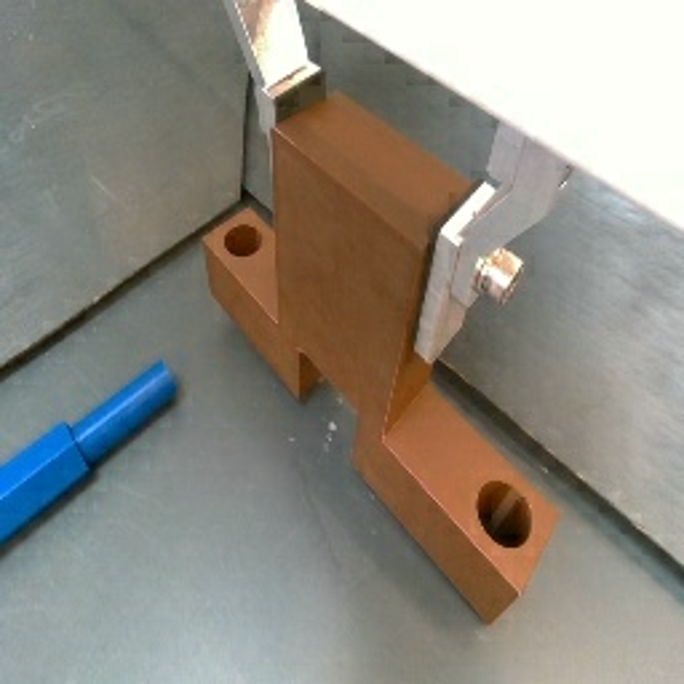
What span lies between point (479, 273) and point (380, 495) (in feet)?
0.316

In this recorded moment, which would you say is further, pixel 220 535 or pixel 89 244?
pixel 89 244

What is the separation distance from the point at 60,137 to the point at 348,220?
191 mm

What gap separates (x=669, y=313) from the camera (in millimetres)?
169

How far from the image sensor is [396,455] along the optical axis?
0.171 m

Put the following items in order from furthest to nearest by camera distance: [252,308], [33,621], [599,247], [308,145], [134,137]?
[134,137]
[252,308]
[599,247]
[33,621]
[308,145]

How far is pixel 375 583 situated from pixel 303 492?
0.140ft

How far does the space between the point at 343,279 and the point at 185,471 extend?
10.4cm

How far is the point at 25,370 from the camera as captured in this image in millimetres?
221

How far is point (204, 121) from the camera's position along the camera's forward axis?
273 mm

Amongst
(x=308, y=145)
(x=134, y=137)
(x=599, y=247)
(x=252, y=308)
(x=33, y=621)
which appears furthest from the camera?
(x=134, y=137)

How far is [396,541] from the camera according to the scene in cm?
17.7

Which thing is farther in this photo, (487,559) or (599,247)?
(599,247)

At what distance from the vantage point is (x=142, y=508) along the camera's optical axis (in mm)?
183

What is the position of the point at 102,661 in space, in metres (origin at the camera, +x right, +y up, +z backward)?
(-0.086, -0.088, -0.154)

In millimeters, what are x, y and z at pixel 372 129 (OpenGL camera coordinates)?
(14, 57, -147)

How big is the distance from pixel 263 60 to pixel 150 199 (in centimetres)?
14.4

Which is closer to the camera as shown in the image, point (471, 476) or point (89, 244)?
point (471, 476)

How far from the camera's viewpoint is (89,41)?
0.236 m

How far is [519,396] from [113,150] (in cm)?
24.5

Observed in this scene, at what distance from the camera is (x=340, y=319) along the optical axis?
16.0cm

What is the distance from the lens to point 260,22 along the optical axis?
136 millimetres

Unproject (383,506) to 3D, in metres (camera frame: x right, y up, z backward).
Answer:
(0.022, -0.053, -0.185)
